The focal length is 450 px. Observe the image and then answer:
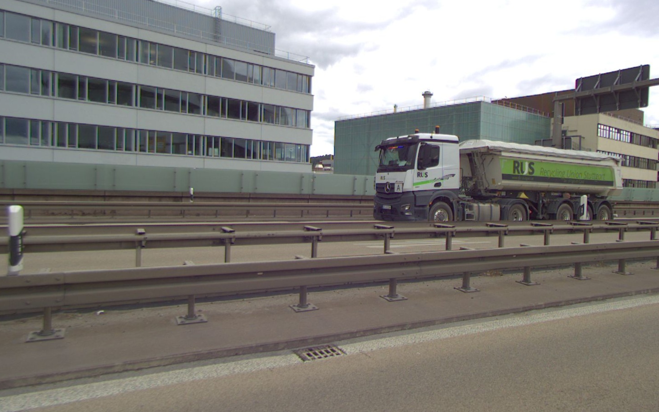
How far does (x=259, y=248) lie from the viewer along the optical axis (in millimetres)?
9454

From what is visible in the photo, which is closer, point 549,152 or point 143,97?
point 549,152

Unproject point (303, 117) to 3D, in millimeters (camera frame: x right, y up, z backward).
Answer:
(-2919, 9422, -49610)

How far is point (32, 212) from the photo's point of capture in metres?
17.3

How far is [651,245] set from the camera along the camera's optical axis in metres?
8.45

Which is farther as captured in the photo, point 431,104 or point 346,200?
point 431,104

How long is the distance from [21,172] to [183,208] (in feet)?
19.5

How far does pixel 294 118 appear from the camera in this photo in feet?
159

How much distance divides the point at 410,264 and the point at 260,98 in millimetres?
42237

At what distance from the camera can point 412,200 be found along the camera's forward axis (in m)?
15.9

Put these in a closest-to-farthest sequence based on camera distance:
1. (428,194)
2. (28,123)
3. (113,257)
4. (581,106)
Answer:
(113,257)
(428,194)
(581,106)
(28,123)

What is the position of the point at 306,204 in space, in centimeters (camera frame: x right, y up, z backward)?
(-107, 7, -2097)

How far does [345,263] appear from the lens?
542 cm

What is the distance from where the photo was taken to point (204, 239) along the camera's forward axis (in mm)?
6568

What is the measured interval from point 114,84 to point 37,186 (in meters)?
23.2

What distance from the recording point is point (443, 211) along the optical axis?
15.4 m

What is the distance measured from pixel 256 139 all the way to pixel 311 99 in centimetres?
829

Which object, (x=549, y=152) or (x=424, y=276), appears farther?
(x=549, y=152)

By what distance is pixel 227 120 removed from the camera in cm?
4365

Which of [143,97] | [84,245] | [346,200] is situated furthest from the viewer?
[143,97]

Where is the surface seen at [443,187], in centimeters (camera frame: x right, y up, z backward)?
(394, 63, -1533)

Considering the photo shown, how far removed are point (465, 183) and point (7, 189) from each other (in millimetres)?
16812

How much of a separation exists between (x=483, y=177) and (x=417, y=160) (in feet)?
12.4
